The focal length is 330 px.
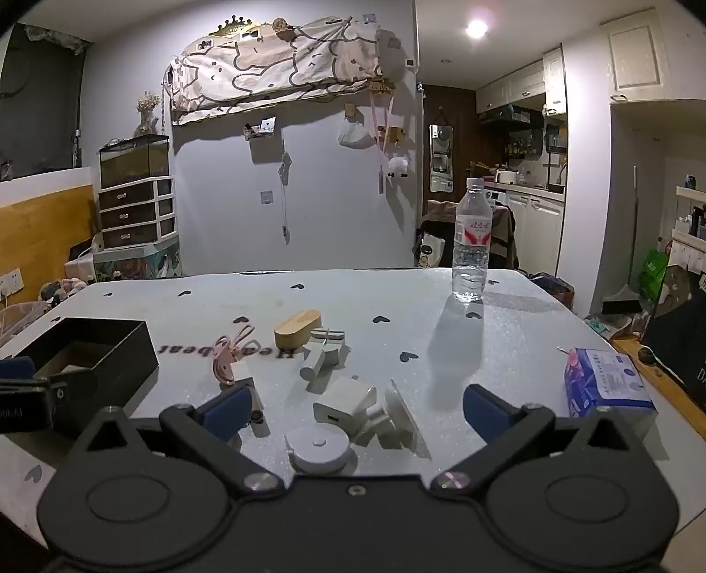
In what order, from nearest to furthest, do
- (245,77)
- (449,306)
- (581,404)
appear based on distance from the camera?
1. (581,404)
2. (449,306)
3. (245,77)

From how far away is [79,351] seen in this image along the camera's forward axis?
354 millimetres

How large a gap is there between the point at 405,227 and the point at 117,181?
1.328m

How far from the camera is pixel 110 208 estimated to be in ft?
3.567

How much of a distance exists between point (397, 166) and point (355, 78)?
1.394ft

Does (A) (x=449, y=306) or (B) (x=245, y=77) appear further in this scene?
(B) (x=245, y=77)

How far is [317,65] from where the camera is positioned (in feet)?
3.565

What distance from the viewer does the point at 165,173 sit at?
3.943 ft

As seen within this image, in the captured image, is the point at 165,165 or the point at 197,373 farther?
the point at 165,165

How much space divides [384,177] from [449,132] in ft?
7.647

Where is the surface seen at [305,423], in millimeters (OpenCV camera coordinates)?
(-54, 117, 307)

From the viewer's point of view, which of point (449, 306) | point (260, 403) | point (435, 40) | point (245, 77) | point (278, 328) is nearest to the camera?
point (260, 403)

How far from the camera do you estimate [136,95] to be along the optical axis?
3.501 feet

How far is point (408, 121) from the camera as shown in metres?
1.223

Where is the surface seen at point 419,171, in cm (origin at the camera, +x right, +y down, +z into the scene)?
(25.7, -58.2, 132.9)

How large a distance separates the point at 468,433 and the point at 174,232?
58.61 inches

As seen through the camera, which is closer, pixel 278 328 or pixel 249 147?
pixel 278 328

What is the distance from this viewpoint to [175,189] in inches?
50.89

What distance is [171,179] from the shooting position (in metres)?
1.248

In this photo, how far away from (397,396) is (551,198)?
213.0cm

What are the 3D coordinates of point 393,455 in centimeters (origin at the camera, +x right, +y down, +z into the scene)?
(3.0, 13.2, 26.9)

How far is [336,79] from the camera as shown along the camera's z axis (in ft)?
3.653

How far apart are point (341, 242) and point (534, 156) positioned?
7.871ft
